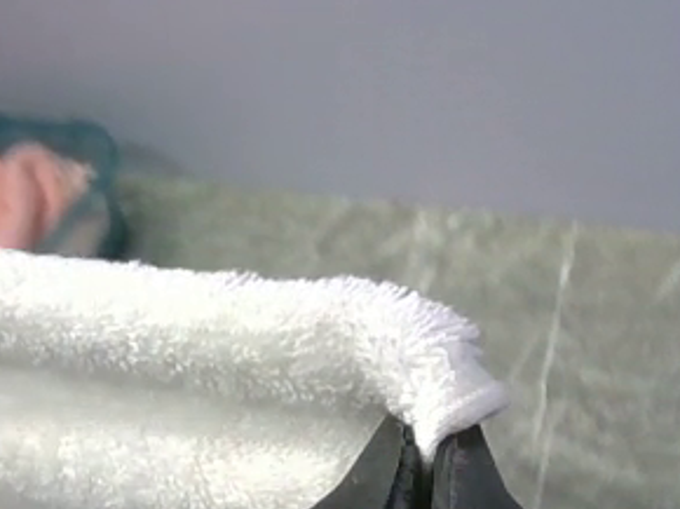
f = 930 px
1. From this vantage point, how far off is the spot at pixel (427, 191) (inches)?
around 27.5 inches
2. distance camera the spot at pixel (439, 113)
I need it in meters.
around 0.636 meters
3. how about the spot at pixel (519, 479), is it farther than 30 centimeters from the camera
yes
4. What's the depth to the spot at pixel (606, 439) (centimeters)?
around 52.1 centimeters
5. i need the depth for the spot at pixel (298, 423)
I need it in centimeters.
around 15.8 centimeters
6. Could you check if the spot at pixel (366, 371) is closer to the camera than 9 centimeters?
no
